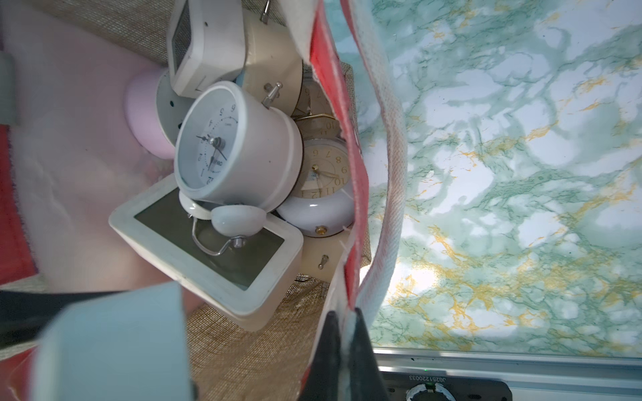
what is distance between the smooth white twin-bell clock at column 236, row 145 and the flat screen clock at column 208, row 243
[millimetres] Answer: roughly 76 millimetres
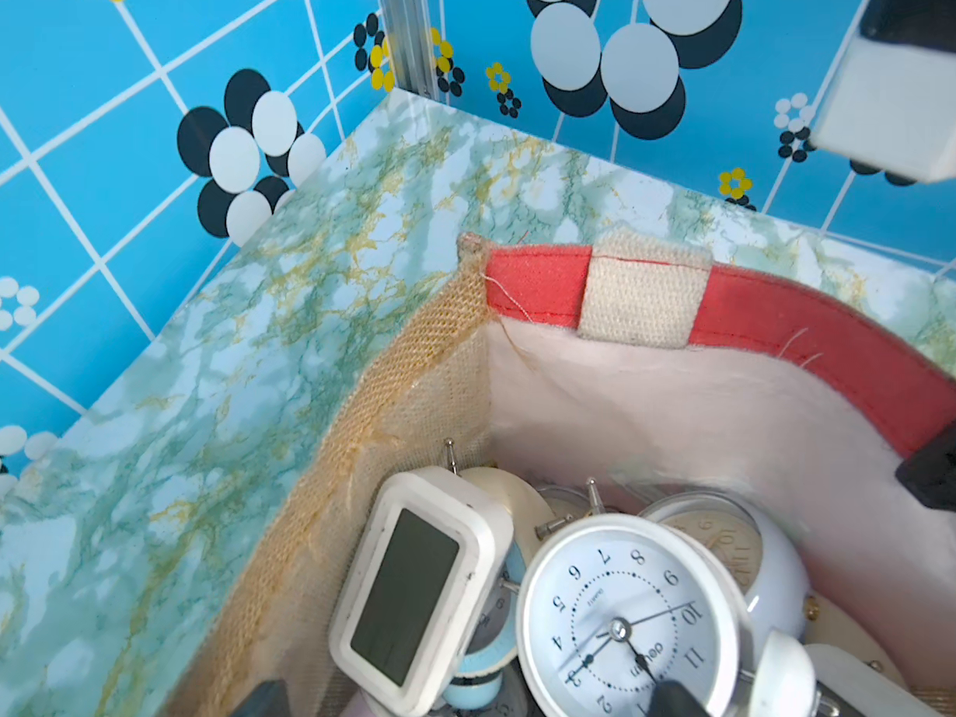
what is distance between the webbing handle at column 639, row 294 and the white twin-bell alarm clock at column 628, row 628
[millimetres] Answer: roughly 115 millimetres
